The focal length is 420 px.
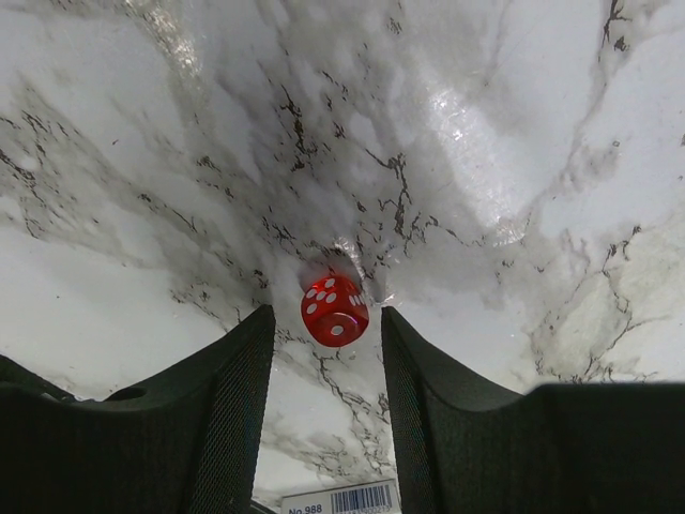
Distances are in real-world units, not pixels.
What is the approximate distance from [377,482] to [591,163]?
0.20m

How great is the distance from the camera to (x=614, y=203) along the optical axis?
140mm

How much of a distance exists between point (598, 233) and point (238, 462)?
137 mm

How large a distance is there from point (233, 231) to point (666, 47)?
0.13 meters

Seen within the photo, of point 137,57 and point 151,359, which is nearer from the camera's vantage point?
point 137,57

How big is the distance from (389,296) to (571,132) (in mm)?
79

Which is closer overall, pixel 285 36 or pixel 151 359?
pixel 285 36

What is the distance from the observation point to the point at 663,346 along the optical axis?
0.613 feet

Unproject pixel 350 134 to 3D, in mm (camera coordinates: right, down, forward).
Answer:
(1, -36, 118)

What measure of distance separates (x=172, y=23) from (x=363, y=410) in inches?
6.49

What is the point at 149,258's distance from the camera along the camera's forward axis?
136mm

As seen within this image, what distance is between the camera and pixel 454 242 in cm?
14.3

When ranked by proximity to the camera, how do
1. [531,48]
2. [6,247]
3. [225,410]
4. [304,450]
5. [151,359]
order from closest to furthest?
[225,410]
[531,48]
[6,247]
[151,359]
[304,450]

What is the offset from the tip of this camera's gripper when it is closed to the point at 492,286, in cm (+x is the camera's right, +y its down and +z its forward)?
(6.1, -1.0, 0.7)

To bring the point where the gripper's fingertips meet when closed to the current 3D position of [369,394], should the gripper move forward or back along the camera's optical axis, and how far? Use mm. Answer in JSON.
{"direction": "forward", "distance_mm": 38}

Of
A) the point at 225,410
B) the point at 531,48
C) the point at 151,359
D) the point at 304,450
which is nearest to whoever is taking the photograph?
the point at 225,410

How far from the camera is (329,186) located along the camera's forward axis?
0.415 feet

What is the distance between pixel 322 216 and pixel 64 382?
12.7 cm

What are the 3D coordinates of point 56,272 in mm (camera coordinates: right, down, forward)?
(-95, 3, 136)

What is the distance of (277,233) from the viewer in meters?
0.14

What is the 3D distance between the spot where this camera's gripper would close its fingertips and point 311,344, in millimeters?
22

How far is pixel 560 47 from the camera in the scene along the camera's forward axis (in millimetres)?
109

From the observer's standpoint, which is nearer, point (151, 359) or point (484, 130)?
point (484, 130)

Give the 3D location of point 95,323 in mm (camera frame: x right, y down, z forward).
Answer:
(-90, 22, 150)

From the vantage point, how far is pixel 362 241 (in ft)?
0.46

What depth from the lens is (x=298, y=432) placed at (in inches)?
7.86

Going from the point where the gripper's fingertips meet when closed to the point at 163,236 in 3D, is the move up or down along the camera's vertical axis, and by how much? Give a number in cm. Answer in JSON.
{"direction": "up", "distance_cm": 2.7}
